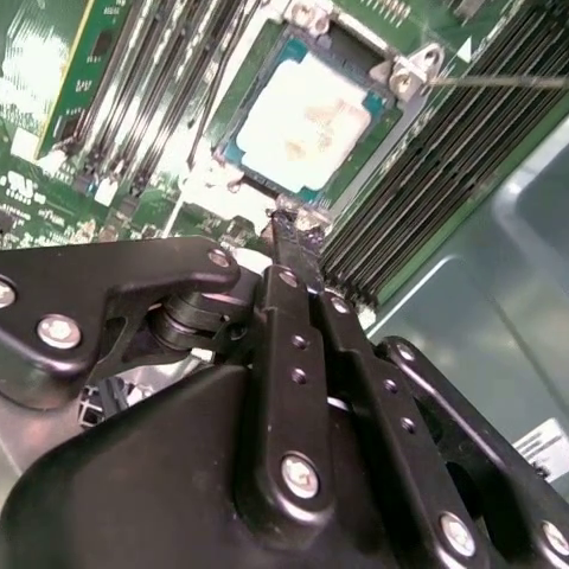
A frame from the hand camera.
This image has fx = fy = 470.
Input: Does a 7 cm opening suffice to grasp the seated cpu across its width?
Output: Yep.
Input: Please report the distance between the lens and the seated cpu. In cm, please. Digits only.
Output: 18.4
